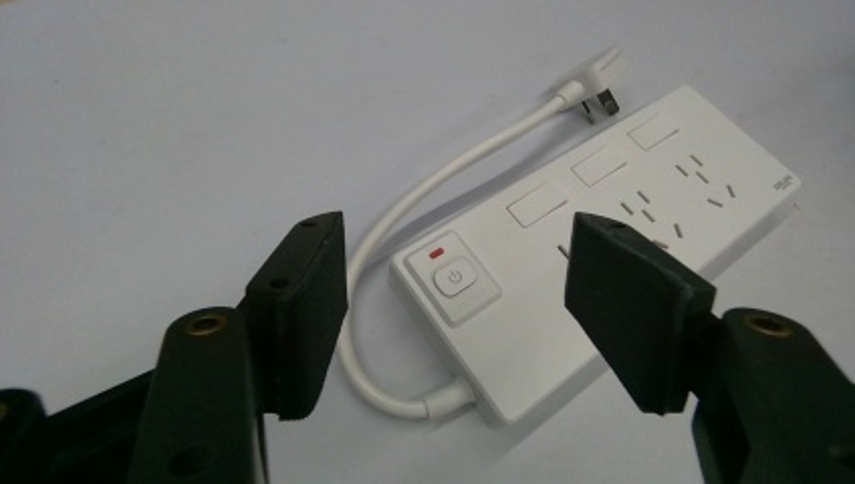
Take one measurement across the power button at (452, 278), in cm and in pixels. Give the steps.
Physical span ≈ 1.8 cm
Opposite edges: (438, 289), (471, 265)
Span in pixels = √((471 − 438)² + (289 − 265)²) = 41 px
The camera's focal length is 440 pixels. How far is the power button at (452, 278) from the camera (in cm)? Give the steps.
Distance = focal length × physical span ÷ span in pixels = 440 × 1.8 ÷ 41 = 19.3 cm
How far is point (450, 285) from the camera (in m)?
0.189
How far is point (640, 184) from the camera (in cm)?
22.3
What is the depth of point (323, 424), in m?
0.186
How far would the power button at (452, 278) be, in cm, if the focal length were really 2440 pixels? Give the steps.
Distance = focal length × physical span ÷ span in pixels = 2440 × 1.8 ÷ 41 = 107.1 cm
